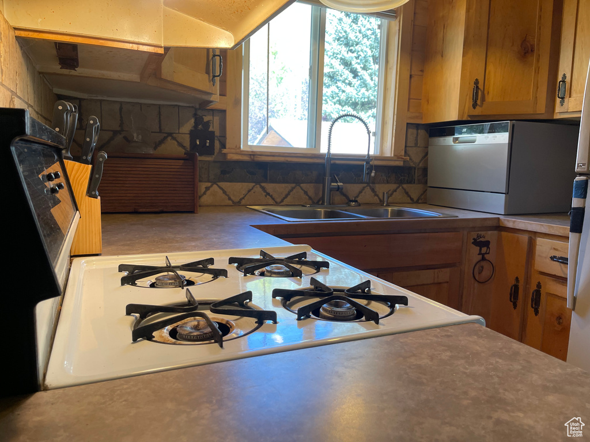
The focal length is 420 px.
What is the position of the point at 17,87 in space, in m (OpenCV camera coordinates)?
(-0.70, -0.33, 1.04)

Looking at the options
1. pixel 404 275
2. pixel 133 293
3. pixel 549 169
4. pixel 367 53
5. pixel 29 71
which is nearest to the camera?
pixel 133 293

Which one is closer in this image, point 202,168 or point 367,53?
point 202,168

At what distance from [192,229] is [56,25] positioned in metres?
0.73

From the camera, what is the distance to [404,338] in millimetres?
568

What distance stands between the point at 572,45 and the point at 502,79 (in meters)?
0.34

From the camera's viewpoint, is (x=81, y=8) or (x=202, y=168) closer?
(x=81, y=8)

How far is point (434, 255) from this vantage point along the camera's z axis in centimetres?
199

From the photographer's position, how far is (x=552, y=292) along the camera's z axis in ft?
6.16

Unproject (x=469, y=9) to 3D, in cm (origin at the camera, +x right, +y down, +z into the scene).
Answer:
(97, -118, 232)

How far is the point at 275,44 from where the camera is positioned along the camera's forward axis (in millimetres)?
2484

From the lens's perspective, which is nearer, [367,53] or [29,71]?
[29,71]

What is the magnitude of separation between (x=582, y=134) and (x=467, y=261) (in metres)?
0.77

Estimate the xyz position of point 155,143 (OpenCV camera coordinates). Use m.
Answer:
(-0.73, -0.41, 2.19)

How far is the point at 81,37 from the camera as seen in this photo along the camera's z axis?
41.4 inches

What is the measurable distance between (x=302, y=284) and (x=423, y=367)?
376 mm

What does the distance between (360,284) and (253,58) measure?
2.01 meters

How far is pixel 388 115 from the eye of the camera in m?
2.78

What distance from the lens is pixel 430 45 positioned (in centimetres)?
269

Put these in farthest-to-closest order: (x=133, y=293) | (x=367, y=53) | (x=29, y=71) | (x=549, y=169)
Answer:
(x=367, y=53)
(x=549, y=169)
(x=29, y=71)
(x=133, y=293)

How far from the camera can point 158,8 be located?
1.11 meters

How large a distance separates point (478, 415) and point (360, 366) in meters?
0.13

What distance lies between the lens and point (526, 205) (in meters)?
2.25
